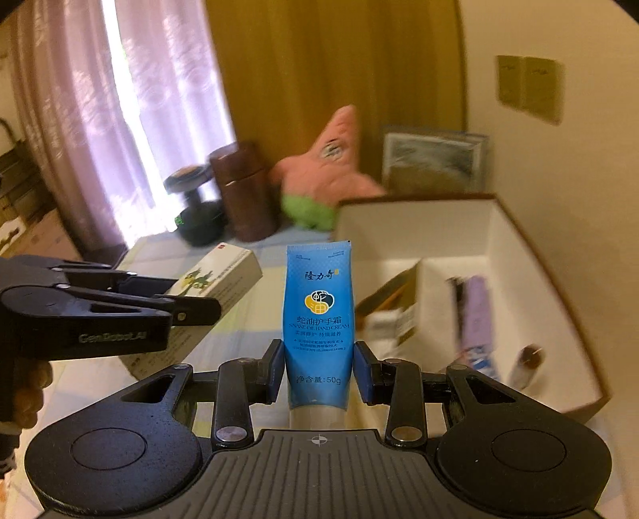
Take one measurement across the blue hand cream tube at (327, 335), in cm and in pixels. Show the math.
Actual size ≈ 3.5 cm
Edges: (283, 336), (353, 335)
Apparent size = √((353 − 283)² + (336 − 335)²) = 70 px
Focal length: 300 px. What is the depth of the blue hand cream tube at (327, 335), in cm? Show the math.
Depth = focal length × actual size / apparent size = 300 × 3.5 / 70 = 15.0 cm
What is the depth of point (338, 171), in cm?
51.6
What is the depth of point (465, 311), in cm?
35.6
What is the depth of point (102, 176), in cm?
140.7
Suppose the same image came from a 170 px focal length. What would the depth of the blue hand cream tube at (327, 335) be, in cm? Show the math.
Depth = focal length × actual size / apparent size = 170 × 3.5 / 70 = 8.5 cm
